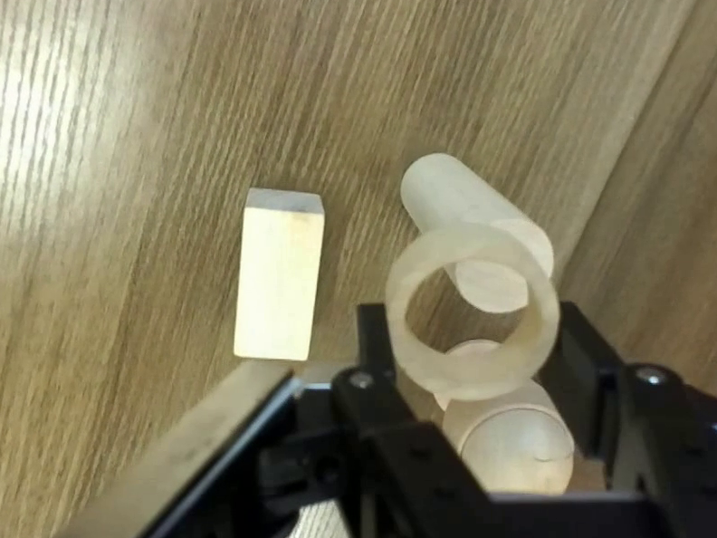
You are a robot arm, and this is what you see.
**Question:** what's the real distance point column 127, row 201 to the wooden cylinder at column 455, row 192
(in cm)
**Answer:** 13.1 centimeters

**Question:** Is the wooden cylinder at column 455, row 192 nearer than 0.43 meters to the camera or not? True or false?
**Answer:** true

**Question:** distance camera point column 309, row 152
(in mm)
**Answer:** 264 millimeters

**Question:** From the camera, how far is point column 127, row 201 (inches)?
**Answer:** 10.4 inches

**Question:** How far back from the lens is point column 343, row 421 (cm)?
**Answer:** 11.6 centimeters

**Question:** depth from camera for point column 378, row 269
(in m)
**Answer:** 0.285 meters

